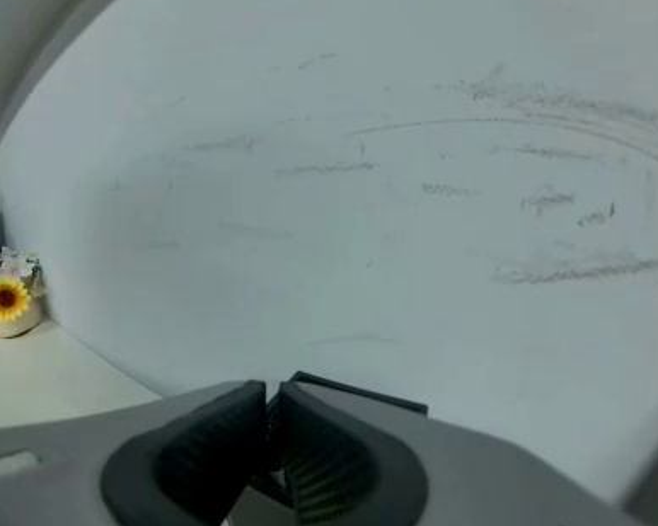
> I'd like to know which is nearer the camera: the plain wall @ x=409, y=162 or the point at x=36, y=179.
I'd say the plain wall @ x=409, y=162.
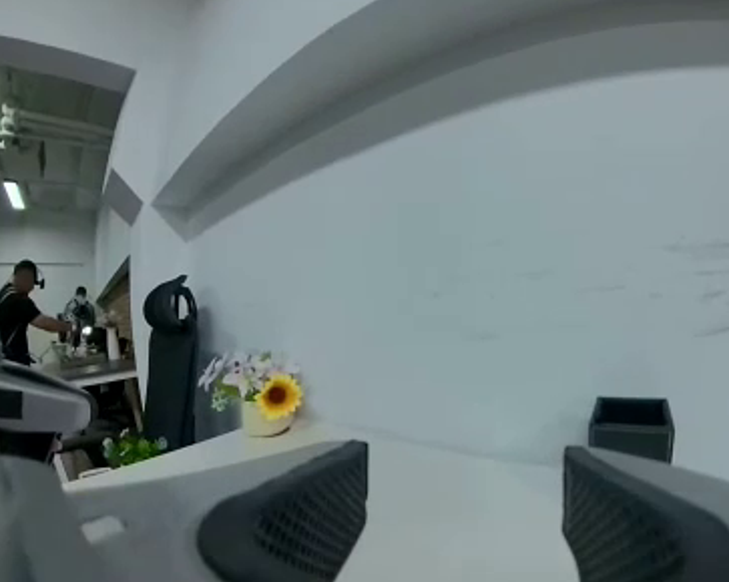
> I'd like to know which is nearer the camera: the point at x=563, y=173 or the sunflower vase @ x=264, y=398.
I'd say the point at x=563, y=173.
